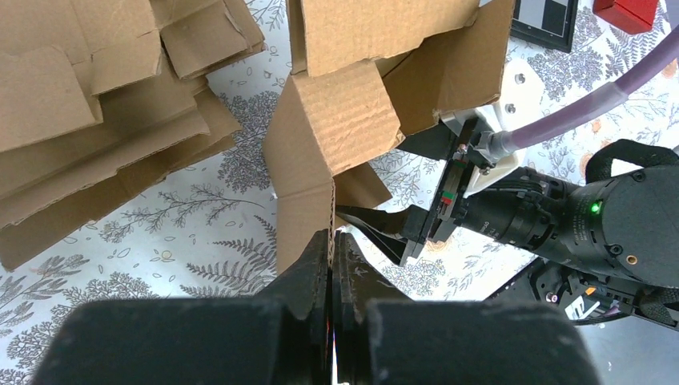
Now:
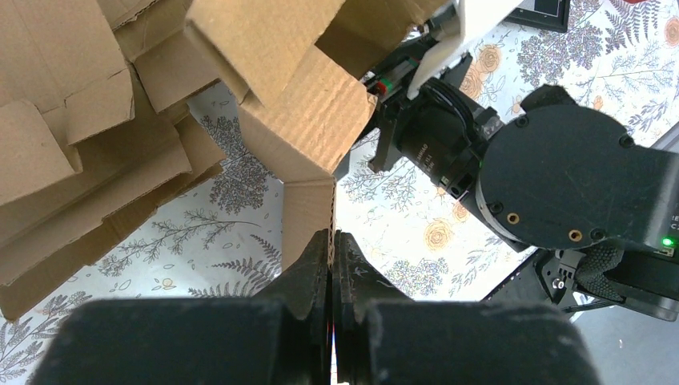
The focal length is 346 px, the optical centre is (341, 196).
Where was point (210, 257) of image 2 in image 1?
[212, 234]
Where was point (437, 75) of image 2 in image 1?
hidden
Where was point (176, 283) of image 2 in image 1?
[175, 256]
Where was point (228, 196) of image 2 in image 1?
[236, 175]
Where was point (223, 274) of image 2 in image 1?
[223, 253]
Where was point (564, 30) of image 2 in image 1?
[568, 50]
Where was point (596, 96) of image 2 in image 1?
[594, 118]
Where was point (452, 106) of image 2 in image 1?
moved
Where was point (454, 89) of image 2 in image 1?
moved
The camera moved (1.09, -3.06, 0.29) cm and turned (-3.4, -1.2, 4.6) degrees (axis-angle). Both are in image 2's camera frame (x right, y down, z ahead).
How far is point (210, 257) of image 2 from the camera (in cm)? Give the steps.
In image 1: (212, 234)
Lens distortion: small
With the camera's turn undone = (212, 234) rotated by (3.4, 1.2, -4.6) degrees = (223, 223)
Shift in y = 223 - 257 = -34 px
Pixels from centre = 223 - 196 = 27 px
Depth = (focal length × move down - pixels from centre × move ahead) / shift = (346 × (-3.06) - 27 × 0.29) / (-34) = (-1058.76 - 7.83) / (-34) = -1066.59 / (-34) = 31.4 cm
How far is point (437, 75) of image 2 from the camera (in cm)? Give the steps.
In image 1: hidden, so can't triangulate
Depth ≈ 20.9 cm
